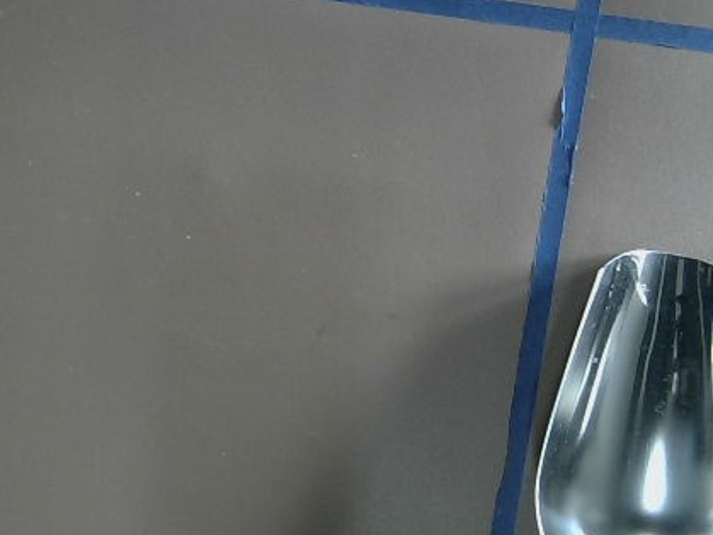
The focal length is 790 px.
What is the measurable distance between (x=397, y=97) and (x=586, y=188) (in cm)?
9.0

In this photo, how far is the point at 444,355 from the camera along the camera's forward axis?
1.128 feet

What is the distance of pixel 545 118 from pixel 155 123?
171mm

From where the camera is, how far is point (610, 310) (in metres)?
0.323

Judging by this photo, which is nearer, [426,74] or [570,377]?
[570,377]

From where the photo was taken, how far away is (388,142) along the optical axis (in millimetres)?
343

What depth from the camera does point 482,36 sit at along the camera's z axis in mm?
338

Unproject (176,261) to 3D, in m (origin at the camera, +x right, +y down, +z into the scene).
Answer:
(-0.080, -0.003, 0.352)

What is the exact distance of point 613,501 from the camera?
316 millimetres

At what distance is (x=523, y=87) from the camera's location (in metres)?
0.337

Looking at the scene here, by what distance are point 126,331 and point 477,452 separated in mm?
165

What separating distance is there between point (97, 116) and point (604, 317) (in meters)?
0.237

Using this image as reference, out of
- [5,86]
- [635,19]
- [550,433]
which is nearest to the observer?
[550,433]

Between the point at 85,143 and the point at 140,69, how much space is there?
0.136ft

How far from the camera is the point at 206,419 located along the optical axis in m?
0.353

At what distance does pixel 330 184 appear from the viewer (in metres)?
0.345

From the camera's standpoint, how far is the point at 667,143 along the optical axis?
33.3 centimetres

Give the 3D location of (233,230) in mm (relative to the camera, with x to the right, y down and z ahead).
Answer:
(-54, -16, 350)

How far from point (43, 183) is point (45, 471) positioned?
0.427 ft

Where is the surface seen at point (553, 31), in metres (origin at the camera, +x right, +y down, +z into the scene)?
(0.085, -0.101, 0.336)

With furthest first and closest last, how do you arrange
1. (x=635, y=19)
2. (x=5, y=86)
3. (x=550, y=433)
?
(x=5, y=86) > (x=635, y=19) > (x=550, y=433)

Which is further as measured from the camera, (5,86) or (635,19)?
(5,86)

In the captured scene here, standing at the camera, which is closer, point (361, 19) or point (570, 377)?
point (570, 377)
